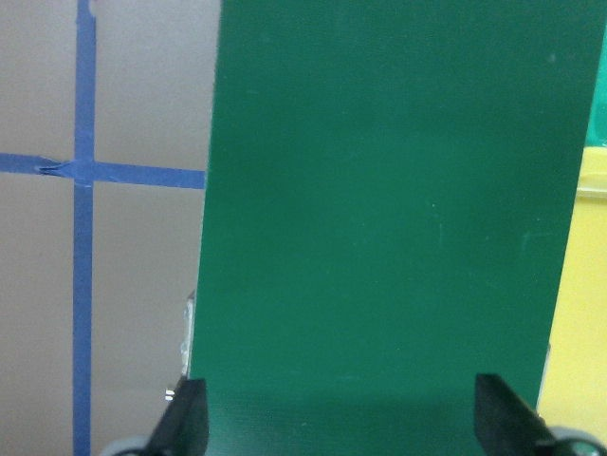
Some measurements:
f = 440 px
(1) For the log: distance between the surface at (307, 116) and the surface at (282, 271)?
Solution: 62 mm
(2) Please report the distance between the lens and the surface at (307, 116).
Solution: 172 mm
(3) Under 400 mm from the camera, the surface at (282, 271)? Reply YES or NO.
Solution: YES
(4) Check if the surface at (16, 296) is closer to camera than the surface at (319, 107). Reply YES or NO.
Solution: NO
